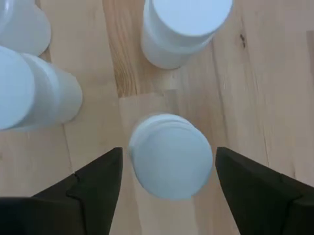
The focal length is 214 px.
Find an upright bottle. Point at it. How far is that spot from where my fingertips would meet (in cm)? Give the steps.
Where the fingertips would meet: at (169, 155), depth ≈ 10.9 cm
Upright bottle: at (170, 155), depth ≈ 9.3 cm
Forward = object depth - fingertip depth = 9.3 - 10.9 = -1.6 cm
Right of the fingertips ≈ -0.1 cm
Down from the fingertips ≈ -0.3 cm
Total distance = sqrt(forward^2 + right^2 + down^2) = sqrt((-1.6)^2 + (-0.1)^2 + (-0.3)^2) = 1.6 cm
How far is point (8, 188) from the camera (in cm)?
15.8
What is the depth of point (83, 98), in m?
0.158
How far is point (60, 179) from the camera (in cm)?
16.0
